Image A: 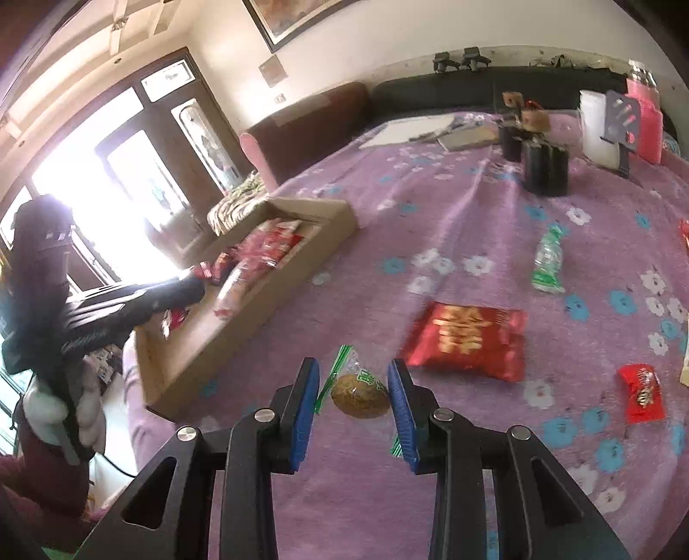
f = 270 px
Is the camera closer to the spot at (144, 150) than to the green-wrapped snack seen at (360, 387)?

No

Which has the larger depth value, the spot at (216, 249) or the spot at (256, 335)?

spot at (216, 249)

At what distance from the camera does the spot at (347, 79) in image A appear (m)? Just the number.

1.548

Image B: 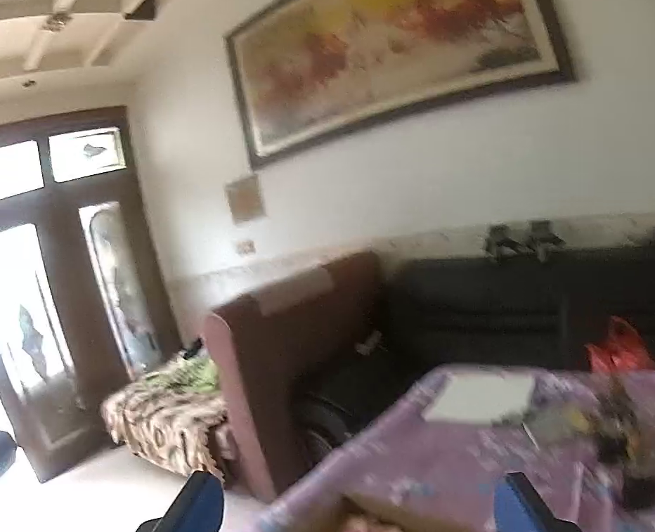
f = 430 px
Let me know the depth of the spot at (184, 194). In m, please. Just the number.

3.203

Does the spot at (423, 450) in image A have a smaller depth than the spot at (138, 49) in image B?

Yes

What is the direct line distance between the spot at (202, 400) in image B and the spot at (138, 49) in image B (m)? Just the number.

2.720

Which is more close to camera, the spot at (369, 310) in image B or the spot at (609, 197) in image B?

spot at (609, 197) in image B

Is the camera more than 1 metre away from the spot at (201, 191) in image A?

Yes

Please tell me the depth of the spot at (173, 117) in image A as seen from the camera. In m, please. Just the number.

2.051

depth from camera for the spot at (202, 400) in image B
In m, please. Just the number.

2.114

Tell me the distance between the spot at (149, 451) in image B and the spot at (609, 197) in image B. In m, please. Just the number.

2.683

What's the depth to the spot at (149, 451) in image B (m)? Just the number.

2.195

